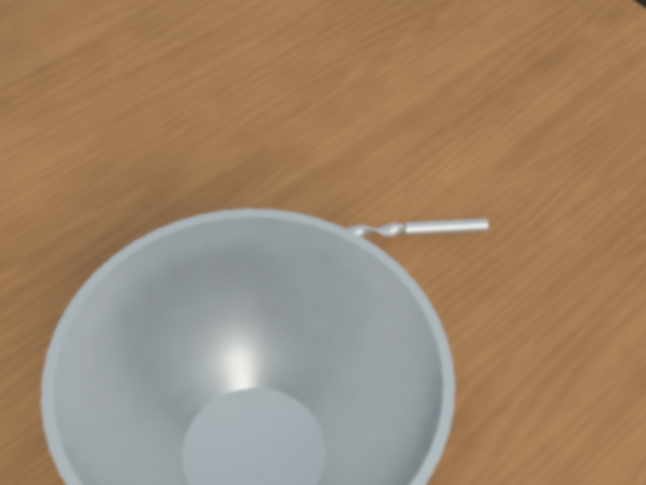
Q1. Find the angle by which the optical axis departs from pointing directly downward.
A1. 36 deg.

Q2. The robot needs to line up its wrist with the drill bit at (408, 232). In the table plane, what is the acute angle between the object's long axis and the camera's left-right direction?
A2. 6 deg.

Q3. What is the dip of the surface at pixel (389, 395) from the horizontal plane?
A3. 58 deg.

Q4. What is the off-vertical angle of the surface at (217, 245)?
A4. 10 deg.

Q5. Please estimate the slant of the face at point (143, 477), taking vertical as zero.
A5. 41 deg.

